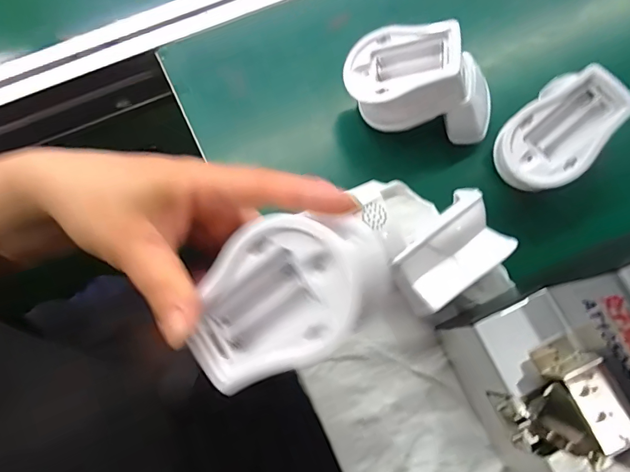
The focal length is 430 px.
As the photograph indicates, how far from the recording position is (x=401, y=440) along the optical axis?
32.0 cm

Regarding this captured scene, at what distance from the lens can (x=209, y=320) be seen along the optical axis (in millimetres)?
207

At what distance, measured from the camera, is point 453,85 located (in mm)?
335

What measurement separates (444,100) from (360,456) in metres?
0.281

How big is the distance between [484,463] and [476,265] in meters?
0.150

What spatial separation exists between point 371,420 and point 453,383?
2.73 inches

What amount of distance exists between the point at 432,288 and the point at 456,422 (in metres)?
0.109

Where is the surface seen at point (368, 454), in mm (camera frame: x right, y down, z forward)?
(40, 162, 316)

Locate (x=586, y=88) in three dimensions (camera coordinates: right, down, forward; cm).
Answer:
(19.9, -10.9, 31.3)

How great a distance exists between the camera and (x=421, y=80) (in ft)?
1.031

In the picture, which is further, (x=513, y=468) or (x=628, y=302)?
(x=513, y=468)

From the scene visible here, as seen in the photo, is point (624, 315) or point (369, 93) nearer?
point (624, 315)

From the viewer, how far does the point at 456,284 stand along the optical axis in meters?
0.297

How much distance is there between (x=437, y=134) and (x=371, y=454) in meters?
0.270

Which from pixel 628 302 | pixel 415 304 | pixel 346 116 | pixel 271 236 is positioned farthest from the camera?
pixel 346 116

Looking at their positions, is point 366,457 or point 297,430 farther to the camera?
point 297,430

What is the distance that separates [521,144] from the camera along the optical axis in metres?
0.329

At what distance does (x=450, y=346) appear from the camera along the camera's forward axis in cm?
33.8

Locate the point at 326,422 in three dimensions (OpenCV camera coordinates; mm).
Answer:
(9, 141, 323)

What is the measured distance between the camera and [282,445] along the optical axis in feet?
1.272

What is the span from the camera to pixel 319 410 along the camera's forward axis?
325 mm

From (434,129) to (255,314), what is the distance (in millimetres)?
259

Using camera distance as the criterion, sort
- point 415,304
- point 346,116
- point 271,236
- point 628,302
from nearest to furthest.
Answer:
point 271,236 < point 628,302 < point 415,304 < point 346,116
